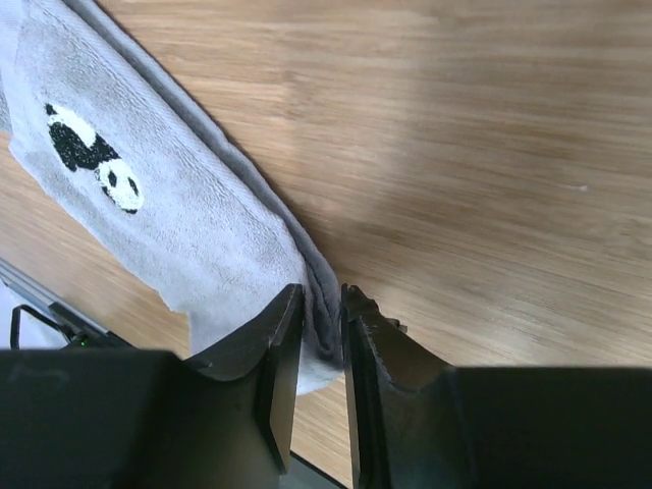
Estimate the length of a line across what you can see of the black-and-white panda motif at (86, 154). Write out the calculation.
Physical span ~ 6.7 cm
Edge pixels: (48, 119), (141, 205)
Span in the image = sqrt((141 - 48)**2 + (205 - 119)**2) = 127 px
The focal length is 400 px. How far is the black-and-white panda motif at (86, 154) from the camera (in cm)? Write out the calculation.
Depth = focal length * physical span / span in the image = 400 * 6.7 / 127 = 21.1 cm
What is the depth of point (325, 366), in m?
0.156
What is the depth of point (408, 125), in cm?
11.7
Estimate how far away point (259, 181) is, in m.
0.160
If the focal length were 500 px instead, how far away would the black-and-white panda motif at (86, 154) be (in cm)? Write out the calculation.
Depth = focal length * physical span / span in the image = 500 * 6.7 / 127 = 26.4 cm
